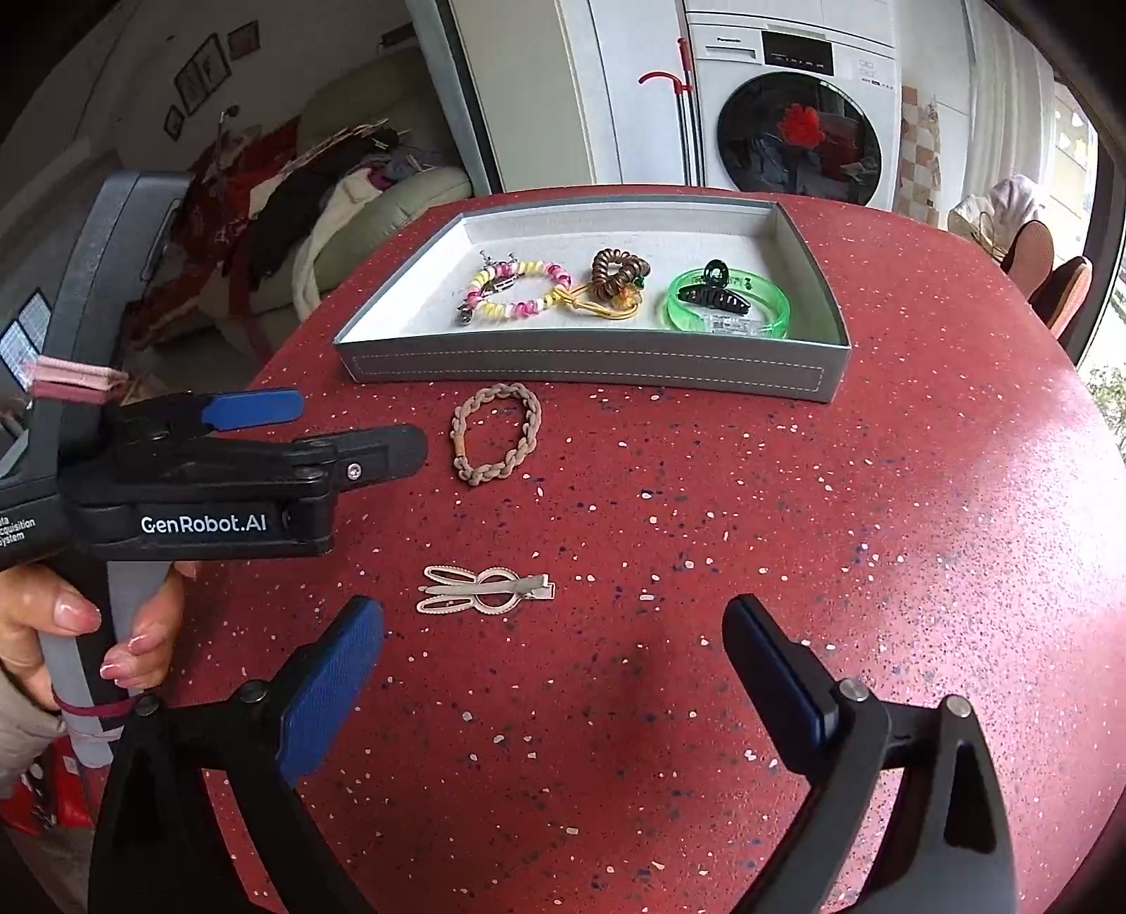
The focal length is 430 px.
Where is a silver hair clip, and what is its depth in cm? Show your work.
Location: (459, 588)
Edges: (485, 569), (485, 614)
Span in the image = 614 - 569 = 45 px
Real span ≈ 1.8 cm
Depth = focal length · real span / span in the image = 430 · 1.8 / 45 = 17.2 cm
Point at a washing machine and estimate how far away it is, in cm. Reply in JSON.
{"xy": [787, 144], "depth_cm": 78.2}
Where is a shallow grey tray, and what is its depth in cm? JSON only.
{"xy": [576, 341], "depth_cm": 19.6}
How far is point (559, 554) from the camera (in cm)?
16.7
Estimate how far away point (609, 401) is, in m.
0.21
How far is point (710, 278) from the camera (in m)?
0.23
